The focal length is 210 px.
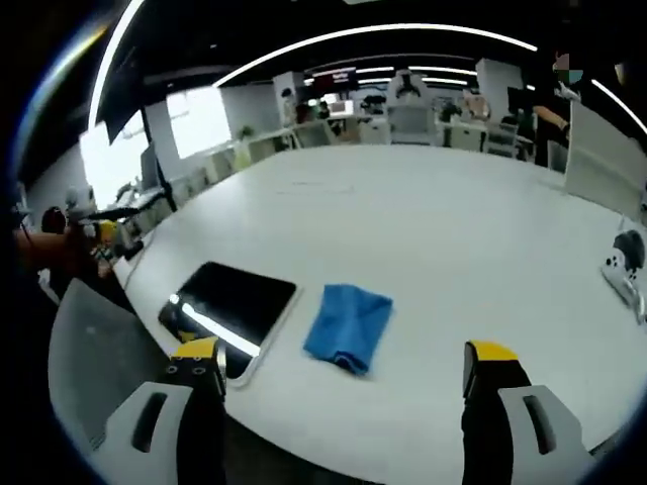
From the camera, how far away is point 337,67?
402.1cm

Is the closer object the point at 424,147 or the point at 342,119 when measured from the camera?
the point at 424,147

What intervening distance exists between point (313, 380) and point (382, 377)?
0.225 ft

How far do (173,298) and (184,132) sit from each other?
503.8cm

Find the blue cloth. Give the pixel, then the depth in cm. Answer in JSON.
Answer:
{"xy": [349, 325], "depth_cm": 21.4}

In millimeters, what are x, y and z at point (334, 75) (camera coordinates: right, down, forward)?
(0, -2519, 2366)

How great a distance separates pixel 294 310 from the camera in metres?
0.262

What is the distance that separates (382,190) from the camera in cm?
53.1

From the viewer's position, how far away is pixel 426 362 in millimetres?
181

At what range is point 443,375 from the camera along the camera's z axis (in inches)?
6.46

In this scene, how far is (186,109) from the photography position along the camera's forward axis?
3.191 meters

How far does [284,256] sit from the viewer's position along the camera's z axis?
36.1cm

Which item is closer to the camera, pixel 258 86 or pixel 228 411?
pixel 228 411

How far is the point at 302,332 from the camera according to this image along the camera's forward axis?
0.234 meters

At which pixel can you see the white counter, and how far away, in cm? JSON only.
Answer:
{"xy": [445, 253], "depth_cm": 30.7}

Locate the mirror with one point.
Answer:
(232,302)

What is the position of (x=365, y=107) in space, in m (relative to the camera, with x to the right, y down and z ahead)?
(0.544, -2.434, 3.103)

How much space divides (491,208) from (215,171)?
4949mm

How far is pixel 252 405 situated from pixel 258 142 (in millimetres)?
4644

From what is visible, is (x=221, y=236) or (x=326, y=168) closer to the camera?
(x=221, y=236)
